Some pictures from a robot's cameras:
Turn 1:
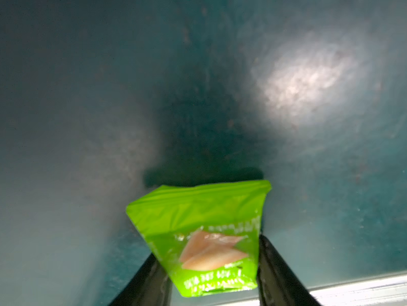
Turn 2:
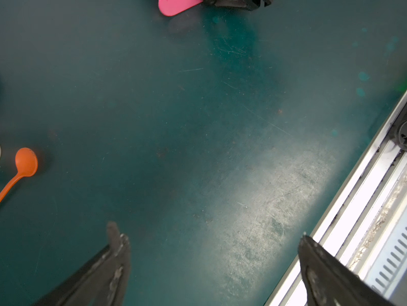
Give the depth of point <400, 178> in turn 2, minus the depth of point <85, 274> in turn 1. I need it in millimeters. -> 125
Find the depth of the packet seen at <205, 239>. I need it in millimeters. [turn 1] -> 65
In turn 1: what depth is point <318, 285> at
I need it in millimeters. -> 137
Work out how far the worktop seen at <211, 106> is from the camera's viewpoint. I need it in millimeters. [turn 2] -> 289
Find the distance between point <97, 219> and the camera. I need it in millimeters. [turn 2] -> 282
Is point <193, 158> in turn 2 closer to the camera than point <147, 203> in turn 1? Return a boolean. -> False
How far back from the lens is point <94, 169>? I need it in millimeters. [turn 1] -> 66
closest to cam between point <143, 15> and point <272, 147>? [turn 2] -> point <272, 147>
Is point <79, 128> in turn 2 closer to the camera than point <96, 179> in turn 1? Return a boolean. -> False
